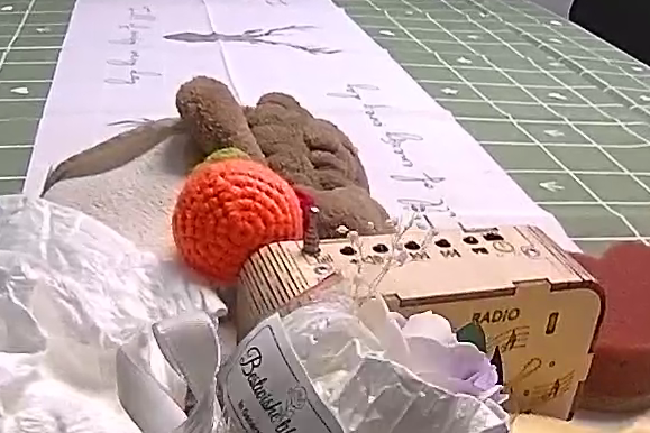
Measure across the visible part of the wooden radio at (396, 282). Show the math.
Physical size ≈ 11.0 cm
Opposite edges: (269, 245), (593, 339)
Apparent size = √((593 - 269)² + (339 - 245)²) = 337 px
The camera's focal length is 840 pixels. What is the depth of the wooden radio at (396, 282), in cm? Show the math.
Depth = focal length · physical size / apparent size = 840 · 11.0 / 337 = 27.4 cm
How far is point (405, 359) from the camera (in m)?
0.142
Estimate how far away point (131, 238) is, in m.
0.297
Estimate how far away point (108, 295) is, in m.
0.257
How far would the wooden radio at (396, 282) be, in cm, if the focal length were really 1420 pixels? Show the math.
Depth = focal length · physical size / apparent size = 1420 · 11.0 / 337 = 46.4 cm
